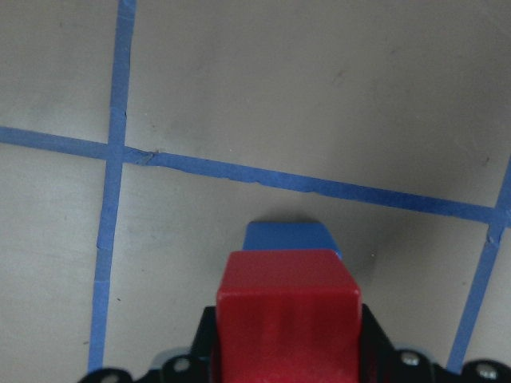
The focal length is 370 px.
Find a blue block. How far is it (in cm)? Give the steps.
Position in the image: (287, 236)
Edge pixels: (245, 232), (334, 241)
Apparent span = √((334 - 245)² + (241 - 232)²) = 89 px
Real span ≈ 5.0 cm
Distance = focal length × real span / apparent span = 370 × 5.0 / 89 = 20.8 cm
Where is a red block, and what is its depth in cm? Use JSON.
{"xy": [289, 306], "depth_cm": 13.0}
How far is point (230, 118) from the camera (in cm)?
21.8
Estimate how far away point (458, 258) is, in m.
0.231
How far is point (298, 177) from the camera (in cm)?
22.3
